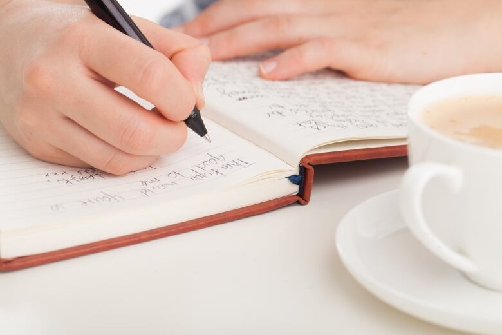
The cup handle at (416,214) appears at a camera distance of 39 cm.
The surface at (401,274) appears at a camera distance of 42 cm.
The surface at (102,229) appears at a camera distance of 45 cm.
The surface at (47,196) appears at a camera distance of 46 cm.
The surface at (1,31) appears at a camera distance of 53 cm.
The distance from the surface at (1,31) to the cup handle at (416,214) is 28 cm.
